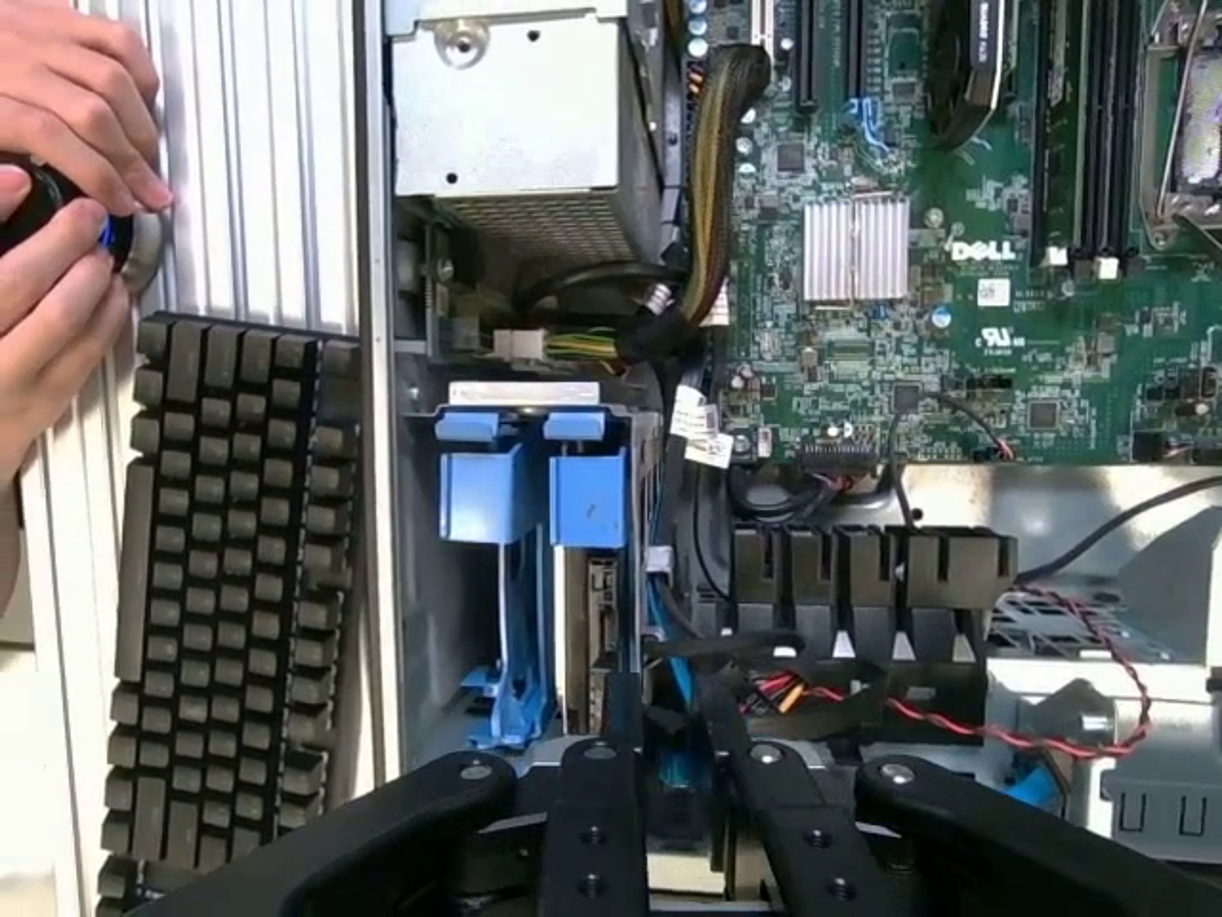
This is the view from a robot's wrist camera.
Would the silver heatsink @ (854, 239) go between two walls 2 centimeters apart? no
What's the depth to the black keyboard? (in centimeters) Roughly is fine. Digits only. 37
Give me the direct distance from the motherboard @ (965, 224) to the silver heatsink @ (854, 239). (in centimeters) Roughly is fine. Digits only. 5
